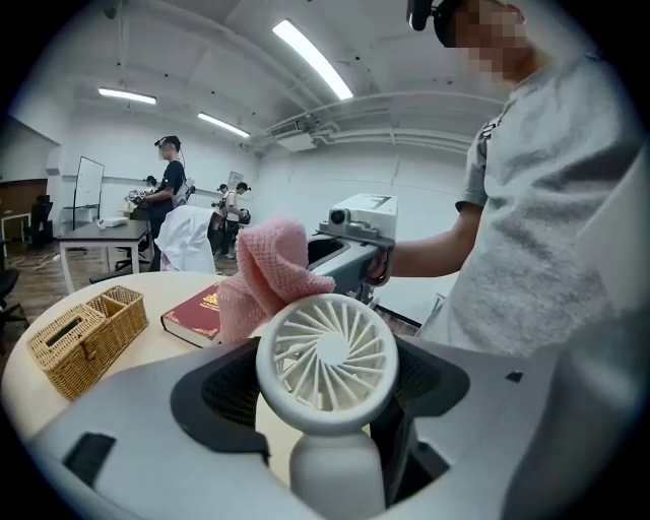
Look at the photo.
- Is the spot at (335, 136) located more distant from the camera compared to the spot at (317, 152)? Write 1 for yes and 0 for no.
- 0
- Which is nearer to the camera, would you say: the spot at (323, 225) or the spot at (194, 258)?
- The spot at (323, 225)
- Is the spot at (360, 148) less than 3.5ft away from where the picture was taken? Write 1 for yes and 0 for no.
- 0
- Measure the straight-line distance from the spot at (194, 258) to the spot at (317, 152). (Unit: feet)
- Approx. 12.0ft
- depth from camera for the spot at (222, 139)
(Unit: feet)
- Approx. 10.5ft
